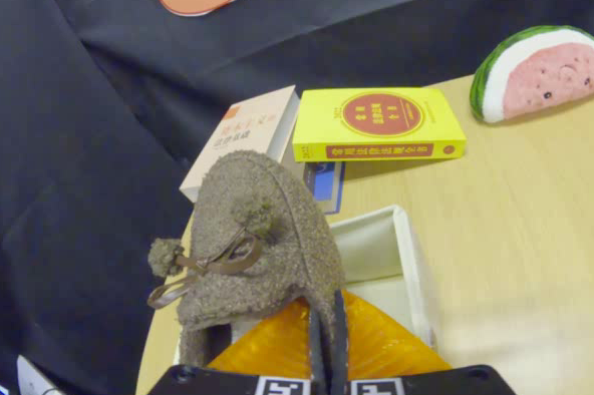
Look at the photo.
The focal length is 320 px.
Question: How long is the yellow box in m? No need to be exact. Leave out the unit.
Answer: 0.26

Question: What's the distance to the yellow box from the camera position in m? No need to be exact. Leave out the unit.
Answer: 0.51

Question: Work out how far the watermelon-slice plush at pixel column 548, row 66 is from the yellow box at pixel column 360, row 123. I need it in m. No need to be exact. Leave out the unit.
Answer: 0.34

